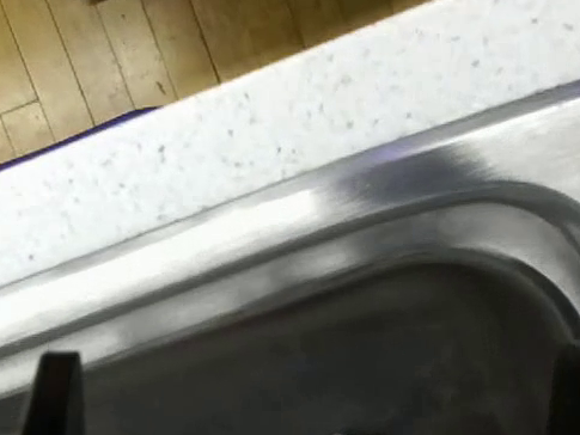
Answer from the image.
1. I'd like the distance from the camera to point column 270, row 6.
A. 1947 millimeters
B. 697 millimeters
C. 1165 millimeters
C. 1165 millimeters
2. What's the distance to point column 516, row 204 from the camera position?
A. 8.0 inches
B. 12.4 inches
B. 12.4 inches
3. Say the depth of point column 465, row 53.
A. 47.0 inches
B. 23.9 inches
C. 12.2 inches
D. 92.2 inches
C. 12.2 inches
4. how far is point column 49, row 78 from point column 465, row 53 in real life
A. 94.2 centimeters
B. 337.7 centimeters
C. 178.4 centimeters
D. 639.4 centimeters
A. 94.2 centimeters
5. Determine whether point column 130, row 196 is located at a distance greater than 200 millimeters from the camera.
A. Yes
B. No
A. Yes
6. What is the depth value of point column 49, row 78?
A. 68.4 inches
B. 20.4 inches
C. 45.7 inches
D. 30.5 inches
C. 45.7 inches
